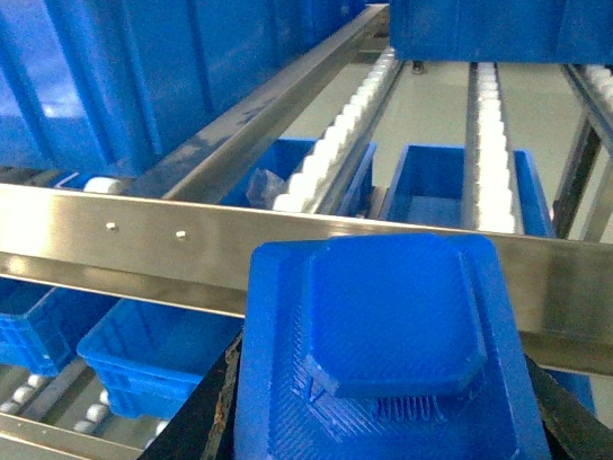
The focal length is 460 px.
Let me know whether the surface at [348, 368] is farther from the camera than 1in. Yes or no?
Yes.

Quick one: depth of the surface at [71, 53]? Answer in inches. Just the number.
13.6

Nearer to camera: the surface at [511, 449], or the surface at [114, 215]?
surface at [511, 449]

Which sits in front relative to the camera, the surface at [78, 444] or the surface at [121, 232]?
surface at [121, 232]

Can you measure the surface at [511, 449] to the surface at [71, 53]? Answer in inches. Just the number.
15.2

